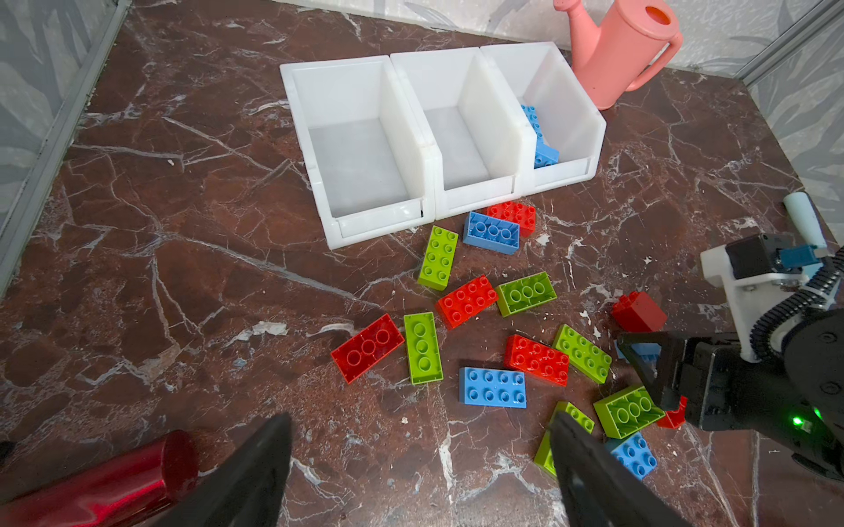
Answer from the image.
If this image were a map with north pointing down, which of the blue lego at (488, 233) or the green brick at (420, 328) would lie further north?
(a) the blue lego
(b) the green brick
b
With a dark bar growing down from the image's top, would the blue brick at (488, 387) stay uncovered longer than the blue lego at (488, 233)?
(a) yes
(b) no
a
